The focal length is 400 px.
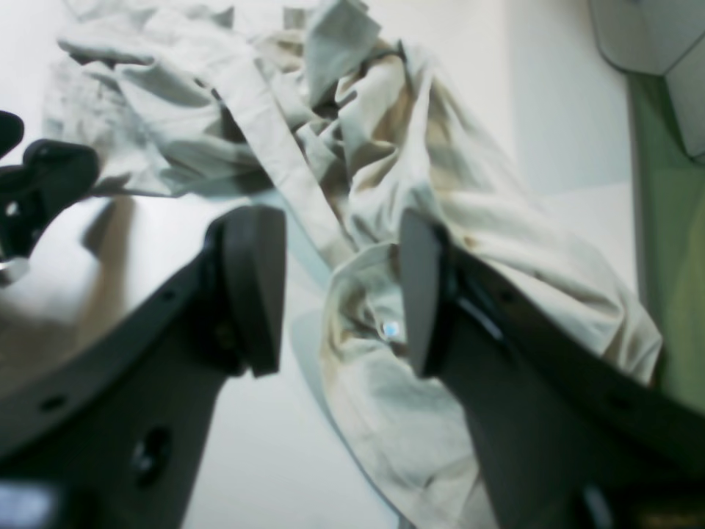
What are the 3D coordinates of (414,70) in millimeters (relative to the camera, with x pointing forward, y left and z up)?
(293, -45, 140)

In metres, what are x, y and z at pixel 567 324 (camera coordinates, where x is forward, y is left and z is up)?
(0.236, -0.124, -0.035)

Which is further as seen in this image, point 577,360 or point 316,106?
point 316,106

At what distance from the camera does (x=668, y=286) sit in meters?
0.322

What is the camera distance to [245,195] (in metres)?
0.284

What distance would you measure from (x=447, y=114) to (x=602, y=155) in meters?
0.172

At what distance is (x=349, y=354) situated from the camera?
25.5 centimetres

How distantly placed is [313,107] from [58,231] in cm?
18.8

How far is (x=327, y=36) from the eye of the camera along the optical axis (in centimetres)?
26.2

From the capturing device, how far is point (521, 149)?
35.1 centimetres

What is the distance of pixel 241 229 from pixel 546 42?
0.446 m

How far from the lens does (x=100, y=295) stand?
24.1cm

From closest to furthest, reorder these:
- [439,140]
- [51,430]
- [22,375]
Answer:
[51,430] → [22,375] → [439,140]

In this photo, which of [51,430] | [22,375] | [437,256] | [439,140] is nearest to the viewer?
[51,430]

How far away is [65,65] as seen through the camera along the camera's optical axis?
29.0 centimetres

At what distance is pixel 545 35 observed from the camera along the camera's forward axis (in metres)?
0.415

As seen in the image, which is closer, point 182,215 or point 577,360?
point 577,360

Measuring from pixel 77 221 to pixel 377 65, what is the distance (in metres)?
0.225

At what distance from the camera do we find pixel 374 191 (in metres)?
0.253

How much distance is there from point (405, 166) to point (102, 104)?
0.211 m

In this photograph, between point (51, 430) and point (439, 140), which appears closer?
point (51, 430)

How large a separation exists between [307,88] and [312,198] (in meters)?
0.079

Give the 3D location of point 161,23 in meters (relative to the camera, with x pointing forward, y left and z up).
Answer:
(0.292, 0.141, 0.179)
